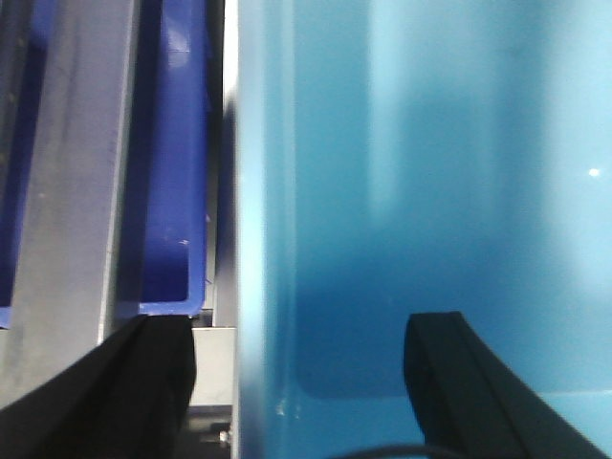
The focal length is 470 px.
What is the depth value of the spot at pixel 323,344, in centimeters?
20.7

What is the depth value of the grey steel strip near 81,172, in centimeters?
20.5

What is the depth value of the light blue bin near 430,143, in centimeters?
20.2

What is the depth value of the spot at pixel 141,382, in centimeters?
8.6

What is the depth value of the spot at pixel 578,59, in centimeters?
20.0

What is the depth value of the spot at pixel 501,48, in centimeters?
20.0

